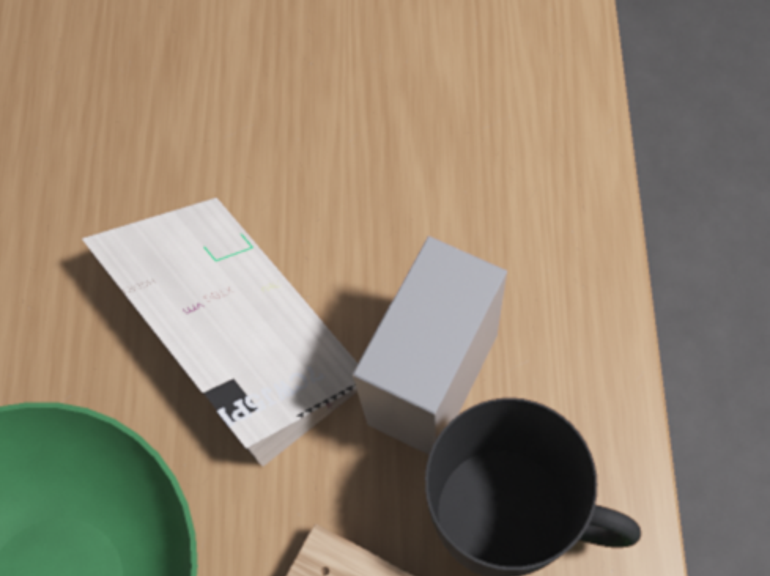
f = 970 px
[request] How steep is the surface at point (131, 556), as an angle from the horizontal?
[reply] 12°
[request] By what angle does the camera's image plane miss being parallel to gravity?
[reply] 68°
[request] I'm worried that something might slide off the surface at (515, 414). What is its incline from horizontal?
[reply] 89°
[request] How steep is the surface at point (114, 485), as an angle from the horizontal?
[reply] 43°
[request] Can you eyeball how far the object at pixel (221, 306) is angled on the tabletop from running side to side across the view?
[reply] 51°
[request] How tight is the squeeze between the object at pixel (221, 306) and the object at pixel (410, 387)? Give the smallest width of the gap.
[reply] 11 millimetres
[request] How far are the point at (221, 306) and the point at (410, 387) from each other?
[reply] 152 millimetres
